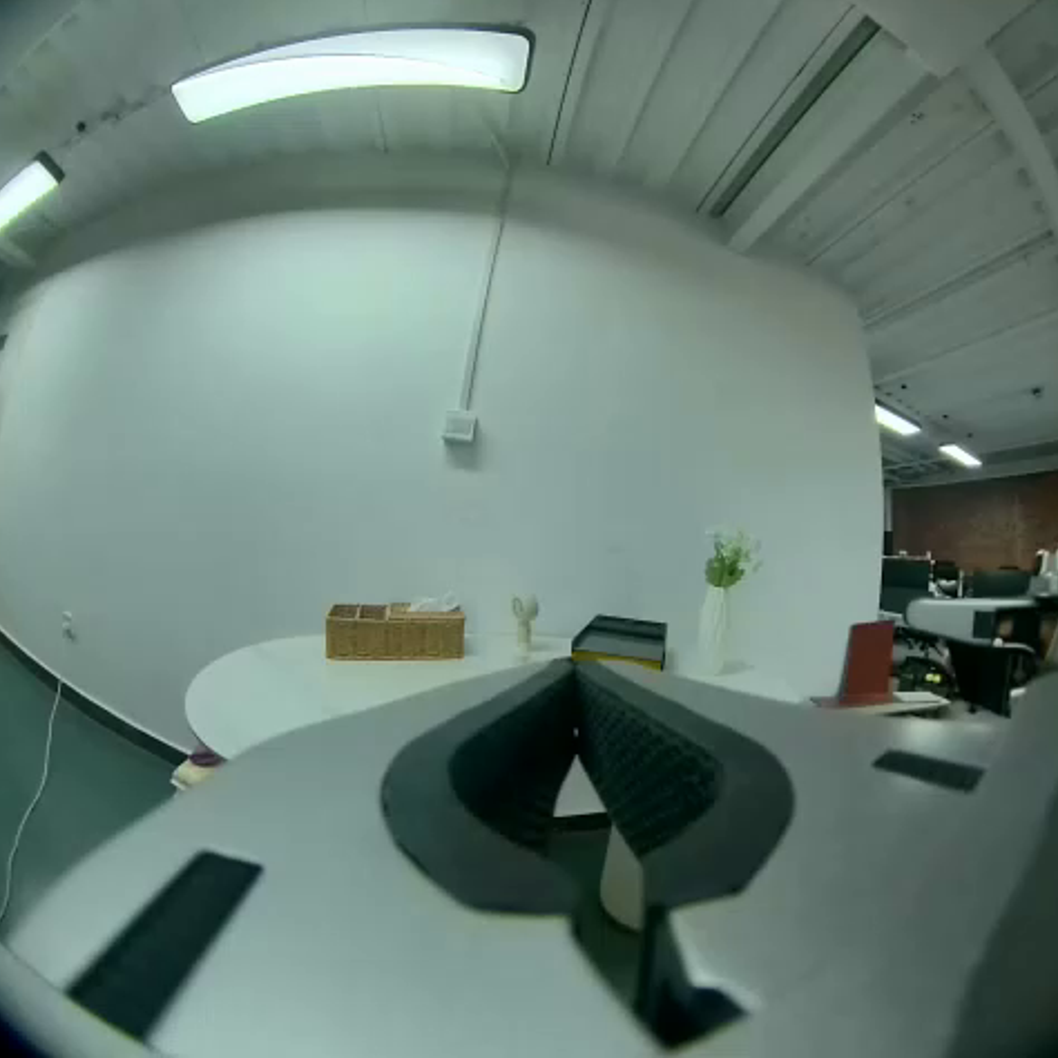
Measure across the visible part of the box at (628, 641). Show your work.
Real span ≈ 22.0 cm
Edge pixels: (577, 635), (666, 647)
Span in pixels = √((666 - 577)² + (647 - 635)²) = 90 px
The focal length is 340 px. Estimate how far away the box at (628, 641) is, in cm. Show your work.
Depth = focal length × real span / span in pixels = 340 × 22.0 / 90 = 83.1 cm
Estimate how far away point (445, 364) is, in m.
1.00
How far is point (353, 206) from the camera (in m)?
0.99
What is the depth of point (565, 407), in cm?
105.9
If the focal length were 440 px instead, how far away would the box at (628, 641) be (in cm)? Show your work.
Depth = focal length × real span / span in pixels = 440 × 22.0 / 90 = 107.6 cm
